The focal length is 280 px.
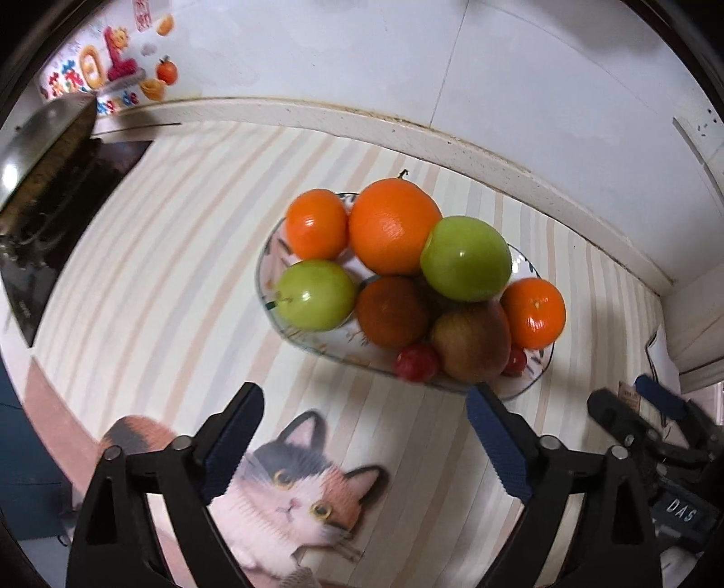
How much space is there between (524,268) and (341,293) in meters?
0.191

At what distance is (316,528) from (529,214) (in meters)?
0.428

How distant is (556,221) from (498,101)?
191 millimetres

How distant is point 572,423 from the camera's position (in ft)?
0.711

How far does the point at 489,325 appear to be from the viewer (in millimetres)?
174

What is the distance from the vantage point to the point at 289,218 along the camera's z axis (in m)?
0.200

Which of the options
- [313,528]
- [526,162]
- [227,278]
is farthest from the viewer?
[526,162]

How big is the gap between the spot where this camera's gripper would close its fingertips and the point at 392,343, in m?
0.062

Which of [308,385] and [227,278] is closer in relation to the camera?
[308,385]

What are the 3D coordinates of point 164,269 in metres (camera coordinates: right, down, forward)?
(-0.211, -0.040, 0.239)

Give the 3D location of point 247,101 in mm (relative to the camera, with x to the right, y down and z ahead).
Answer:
(-173, -307, 303)

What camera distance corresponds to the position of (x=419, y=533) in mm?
173

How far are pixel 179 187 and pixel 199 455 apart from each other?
351mm

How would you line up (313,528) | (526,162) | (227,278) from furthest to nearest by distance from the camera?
(526,162)
(227,278)
(313,528)

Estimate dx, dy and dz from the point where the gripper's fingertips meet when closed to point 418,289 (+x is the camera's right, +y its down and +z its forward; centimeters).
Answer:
(3.8, -4.7, 6.0)

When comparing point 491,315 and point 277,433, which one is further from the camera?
point 277,433

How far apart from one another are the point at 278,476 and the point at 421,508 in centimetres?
12.0

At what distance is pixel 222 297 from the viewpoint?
0.234m

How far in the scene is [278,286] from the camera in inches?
7.44

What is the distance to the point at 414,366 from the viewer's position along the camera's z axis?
0.593ft

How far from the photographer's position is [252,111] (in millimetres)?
316

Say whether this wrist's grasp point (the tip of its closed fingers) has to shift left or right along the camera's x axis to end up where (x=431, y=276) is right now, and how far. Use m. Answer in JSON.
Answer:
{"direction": "right", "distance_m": 0.042}

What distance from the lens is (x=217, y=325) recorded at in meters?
0.224

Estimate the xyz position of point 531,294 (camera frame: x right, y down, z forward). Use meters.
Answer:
(0.139, -0.010, 0.199)

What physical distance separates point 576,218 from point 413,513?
0.420 metres

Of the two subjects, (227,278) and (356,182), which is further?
(356,182)

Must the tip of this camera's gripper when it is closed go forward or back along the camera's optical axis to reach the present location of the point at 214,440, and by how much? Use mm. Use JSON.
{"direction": "back", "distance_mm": 58}
